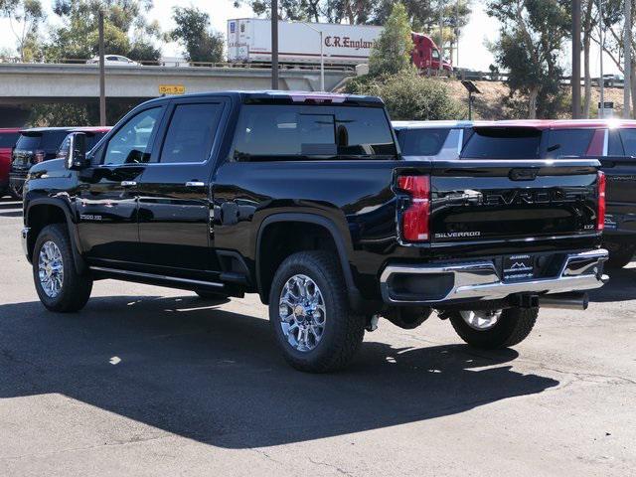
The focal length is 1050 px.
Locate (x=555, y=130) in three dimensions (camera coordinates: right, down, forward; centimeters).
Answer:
(290, -132, 1287)

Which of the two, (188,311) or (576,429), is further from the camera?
(188,311)

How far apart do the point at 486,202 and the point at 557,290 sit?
0.89m

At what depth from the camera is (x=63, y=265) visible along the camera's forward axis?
9898mm

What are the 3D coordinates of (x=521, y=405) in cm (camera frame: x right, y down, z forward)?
(128, 105, 661)

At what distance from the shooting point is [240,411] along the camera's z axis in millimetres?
6410

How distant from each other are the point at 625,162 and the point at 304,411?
671 cm

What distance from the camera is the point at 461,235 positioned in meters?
6.78

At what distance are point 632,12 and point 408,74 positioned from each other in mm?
16540

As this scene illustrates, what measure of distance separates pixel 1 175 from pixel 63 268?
1825cm

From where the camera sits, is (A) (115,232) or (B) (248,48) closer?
(A) (115,232)

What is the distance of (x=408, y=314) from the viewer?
7.52 metres

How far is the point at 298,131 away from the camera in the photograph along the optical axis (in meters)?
8.58

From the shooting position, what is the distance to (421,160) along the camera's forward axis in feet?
22.1

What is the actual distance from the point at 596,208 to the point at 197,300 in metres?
4.77

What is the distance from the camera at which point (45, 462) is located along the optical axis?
5.45 metres

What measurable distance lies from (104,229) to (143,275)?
25.9 inches

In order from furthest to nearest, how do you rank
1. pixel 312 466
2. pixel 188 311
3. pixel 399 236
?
pixel 188 311 > pixel 399 236 > pixel 312 466

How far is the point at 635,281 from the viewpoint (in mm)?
12664

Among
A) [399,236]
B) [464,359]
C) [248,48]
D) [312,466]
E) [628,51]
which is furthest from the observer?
[248,48]

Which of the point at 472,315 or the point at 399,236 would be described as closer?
the point at 399,236

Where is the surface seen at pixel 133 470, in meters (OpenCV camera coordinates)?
(-0.93, 1.17, 5.31)

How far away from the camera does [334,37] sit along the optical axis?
76.0 meters
